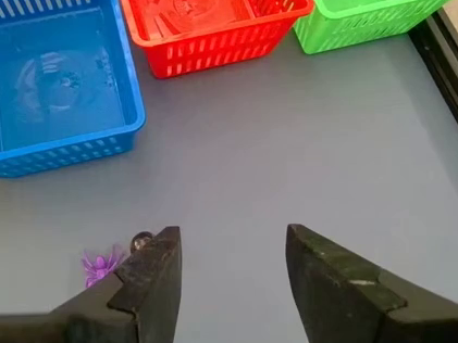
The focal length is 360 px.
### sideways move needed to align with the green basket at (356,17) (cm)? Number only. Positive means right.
9.0

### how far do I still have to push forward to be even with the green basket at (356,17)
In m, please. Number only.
0.153

